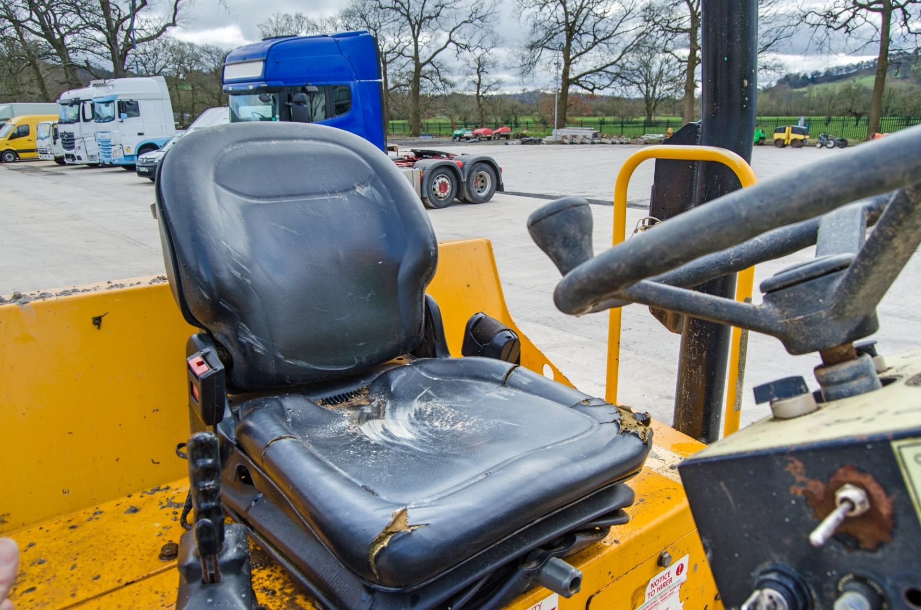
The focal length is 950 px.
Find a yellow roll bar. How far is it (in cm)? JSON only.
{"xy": [740, 283], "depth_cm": 152.2}
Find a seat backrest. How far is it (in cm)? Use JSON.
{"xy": [295, 249], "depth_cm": 146.5}
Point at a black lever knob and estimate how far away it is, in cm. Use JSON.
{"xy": [206, 502], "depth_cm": 92.6}
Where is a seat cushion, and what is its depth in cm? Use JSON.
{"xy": [436, 460], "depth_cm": 122.8}
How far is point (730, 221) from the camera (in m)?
0.761
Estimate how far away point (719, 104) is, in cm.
163.0
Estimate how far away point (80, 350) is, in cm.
152.9
